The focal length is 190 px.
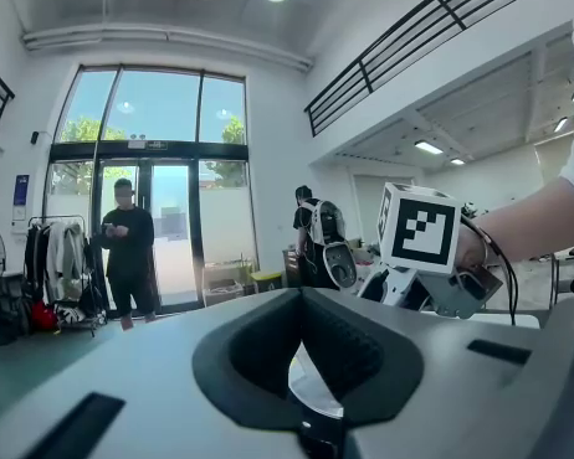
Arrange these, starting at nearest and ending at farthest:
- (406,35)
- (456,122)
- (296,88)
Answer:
(406,35), (456,122), (296,88)

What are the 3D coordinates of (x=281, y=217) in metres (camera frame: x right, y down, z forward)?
(-0.123, -0.252, 4.071)

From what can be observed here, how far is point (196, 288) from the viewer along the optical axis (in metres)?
3.510

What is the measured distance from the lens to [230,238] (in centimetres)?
380.5

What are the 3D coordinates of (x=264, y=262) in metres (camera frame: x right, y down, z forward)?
(-0.474, 0.685, 3.913)

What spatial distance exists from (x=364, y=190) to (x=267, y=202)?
3191 millimetres

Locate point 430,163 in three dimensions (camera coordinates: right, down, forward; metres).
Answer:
(5.425, -2.352, 5.645)

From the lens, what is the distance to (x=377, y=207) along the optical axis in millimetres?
5581

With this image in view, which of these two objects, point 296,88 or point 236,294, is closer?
point 236,294

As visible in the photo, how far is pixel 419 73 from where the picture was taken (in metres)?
1.803

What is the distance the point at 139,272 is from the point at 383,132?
15.485ft

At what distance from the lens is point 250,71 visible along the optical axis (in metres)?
3.671

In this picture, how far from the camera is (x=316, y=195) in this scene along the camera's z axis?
447.9 cm

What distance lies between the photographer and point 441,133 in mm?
3300

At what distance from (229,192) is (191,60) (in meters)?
3.351

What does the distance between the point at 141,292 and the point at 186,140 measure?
10.035 ft

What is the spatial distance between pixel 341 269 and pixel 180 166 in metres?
3.489

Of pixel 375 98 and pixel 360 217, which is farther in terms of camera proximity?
pixel 360 217

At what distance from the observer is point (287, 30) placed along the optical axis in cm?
314.6

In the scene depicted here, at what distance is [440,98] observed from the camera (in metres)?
2.168

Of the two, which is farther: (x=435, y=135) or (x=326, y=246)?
(x=435, y=135)

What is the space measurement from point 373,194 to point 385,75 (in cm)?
369.9

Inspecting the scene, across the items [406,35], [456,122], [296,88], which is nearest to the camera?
[406,35]
